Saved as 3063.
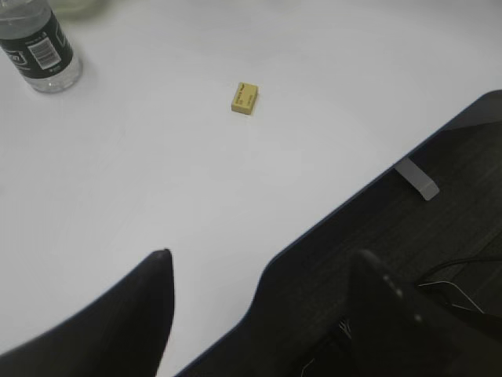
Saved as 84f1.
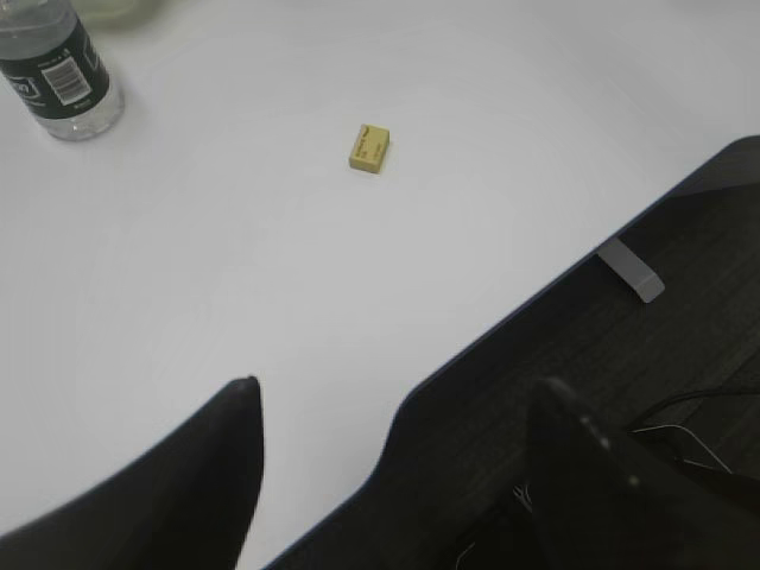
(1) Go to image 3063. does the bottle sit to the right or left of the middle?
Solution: left
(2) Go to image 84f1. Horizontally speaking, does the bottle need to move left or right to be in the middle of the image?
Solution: right
